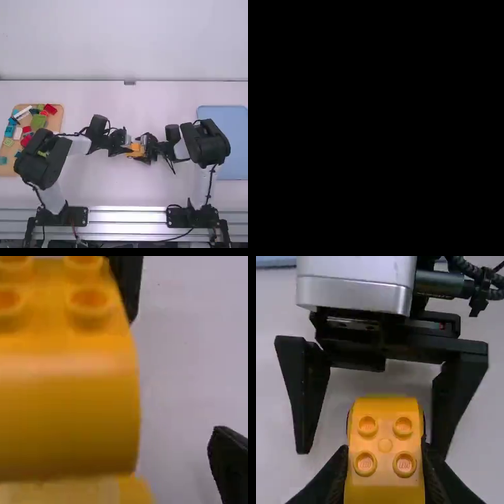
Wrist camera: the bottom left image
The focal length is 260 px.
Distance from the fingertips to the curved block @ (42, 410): 5.8 cm.
